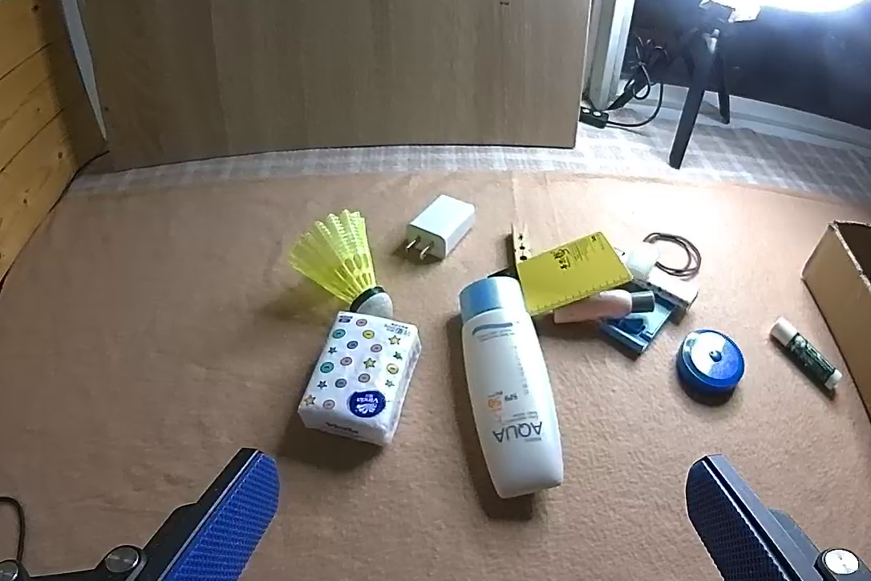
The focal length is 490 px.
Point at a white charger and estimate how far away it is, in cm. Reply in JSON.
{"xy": [442, 229], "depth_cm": 37.2}
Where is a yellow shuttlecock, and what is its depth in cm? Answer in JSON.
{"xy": [342, 262], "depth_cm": 32.3}
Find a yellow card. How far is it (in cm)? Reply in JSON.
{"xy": [573, 262], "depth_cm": 34.4}
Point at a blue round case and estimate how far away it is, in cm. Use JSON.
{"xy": [709, 363], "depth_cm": 31.0}
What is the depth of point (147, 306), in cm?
33.5
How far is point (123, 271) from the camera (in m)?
0.36
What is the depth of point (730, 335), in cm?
34.4
